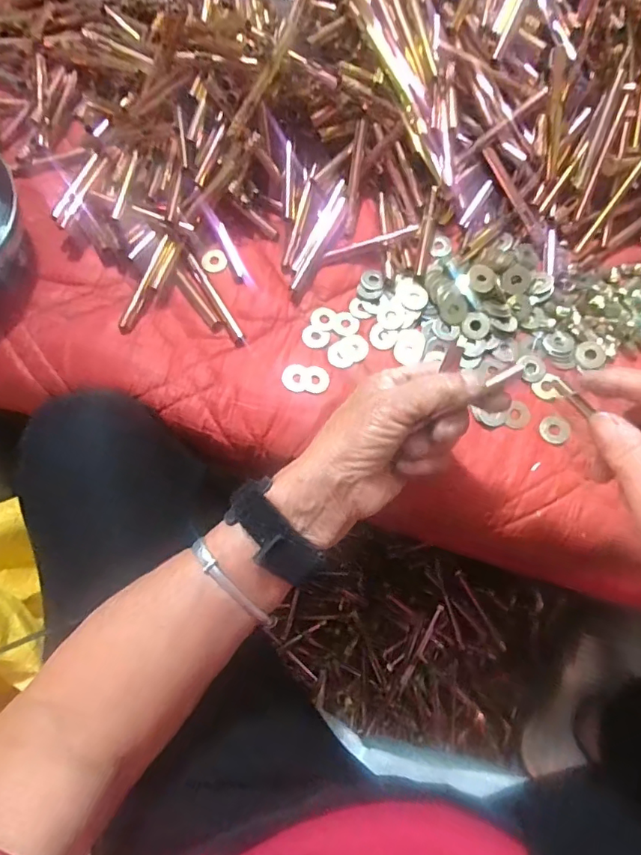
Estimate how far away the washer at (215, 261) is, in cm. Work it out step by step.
Edges: (200, 261), (227, 261)
Actual size ≈ 2.3 cm
Size in the image = 227 - 200 = 27 px
Focal length ≈ 510 px
Depth = focal length × actual size / size in the image = 510 × 2.3 / 27 = 43.4 cm
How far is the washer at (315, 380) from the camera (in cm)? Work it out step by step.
Edges: (316, 366), (316, 394)
Actual size ≈ 2.2 cm
Size in the image = 394 - 366 = 28 px
Depth = focal length × actual size / size in the image = 510 × 2.2 / 28 = 40.1 cm
